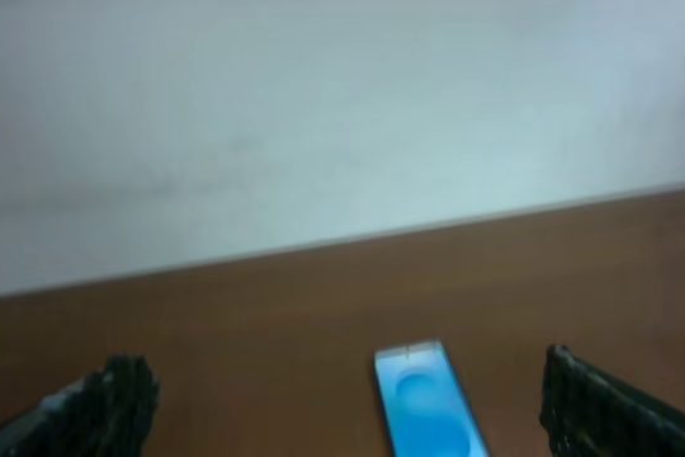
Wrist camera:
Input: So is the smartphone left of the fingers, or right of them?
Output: right
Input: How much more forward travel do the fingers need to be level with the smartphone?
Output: approximately 18.4 cm
